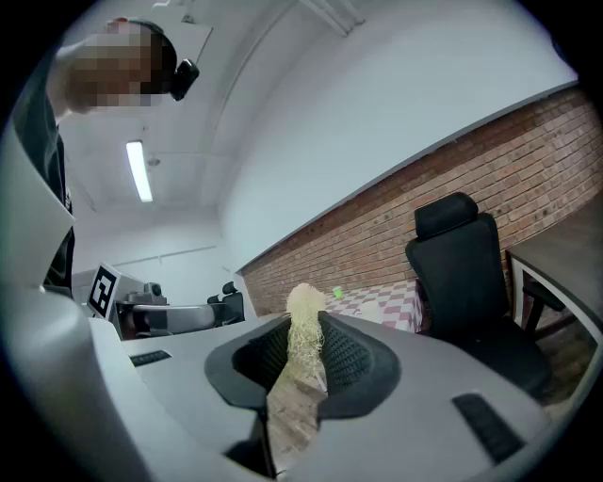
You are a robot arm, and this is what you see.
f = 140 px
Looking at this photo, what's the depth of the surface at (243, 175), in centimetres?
202.1 cm

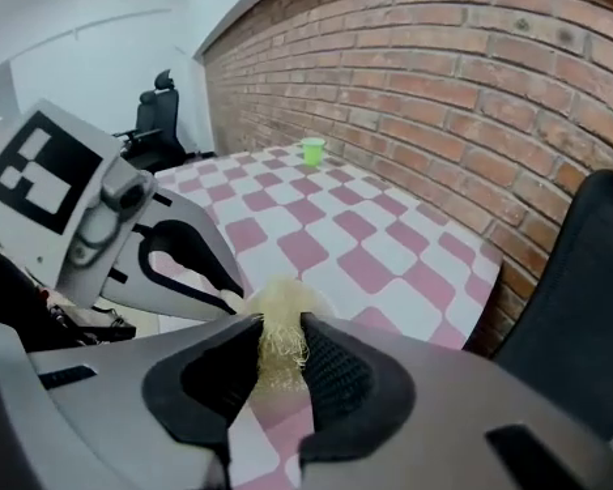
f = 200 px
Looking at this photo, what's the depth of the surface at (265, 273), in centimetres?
30.7 cm

